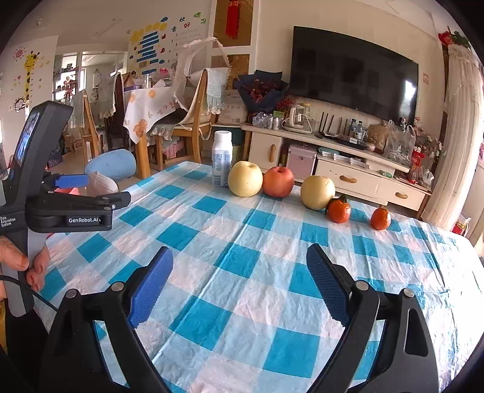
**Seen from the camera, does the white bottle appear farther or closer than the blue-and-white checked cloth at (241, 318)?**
Farther

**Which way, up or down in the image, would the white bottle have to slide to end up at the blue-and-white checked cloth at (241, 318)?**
Down

